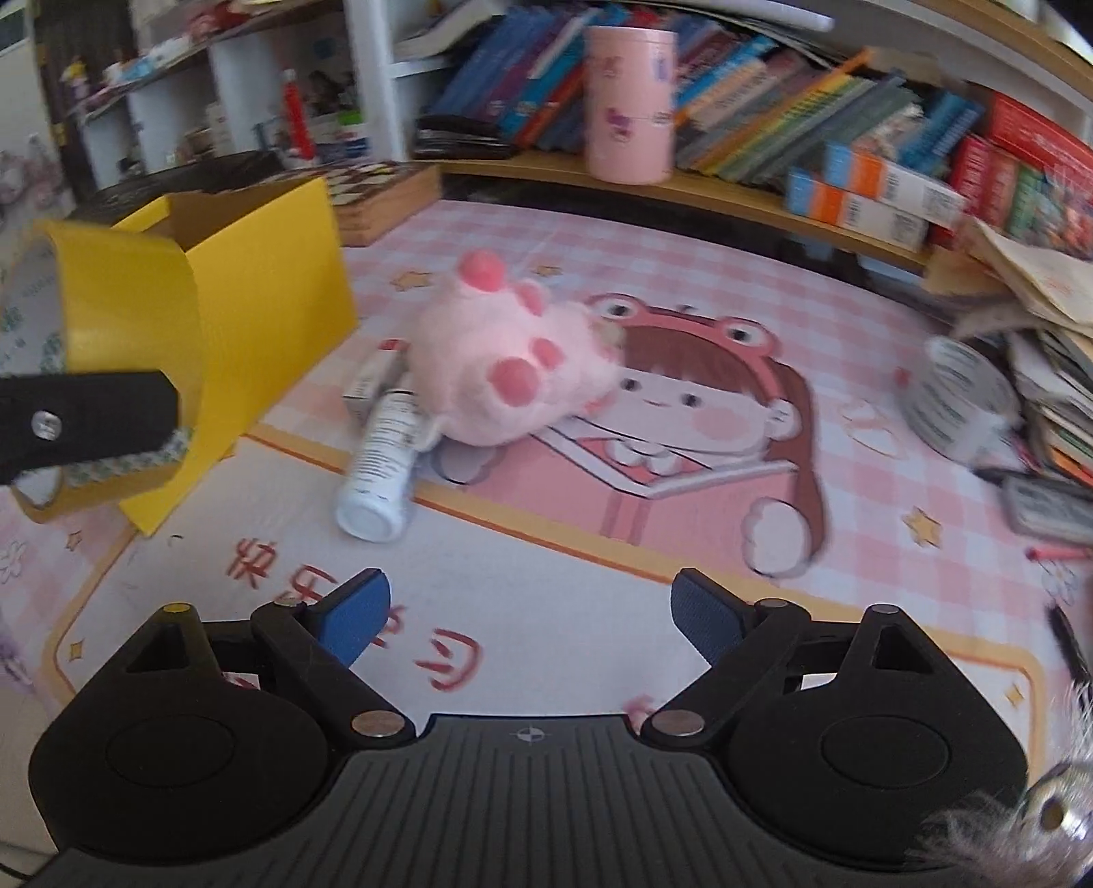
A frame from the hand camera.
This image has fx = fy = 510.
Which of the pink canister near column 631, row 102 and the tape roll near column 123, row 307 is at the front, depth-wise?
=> the tape roll
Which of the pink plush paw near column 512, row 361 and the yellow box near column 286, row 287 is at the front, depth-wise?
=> the pink plush paw
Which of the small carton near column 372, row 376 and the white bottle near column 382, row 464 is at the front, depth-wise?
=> the white bottle
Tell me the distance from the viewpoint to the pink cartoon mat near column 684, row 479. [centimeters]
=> 24.4 centimeters
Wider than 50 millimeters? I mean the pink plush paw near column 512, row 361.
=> nope
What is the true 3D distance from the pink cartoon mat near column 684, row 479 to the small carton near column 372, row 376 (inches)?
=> 6.9 inches
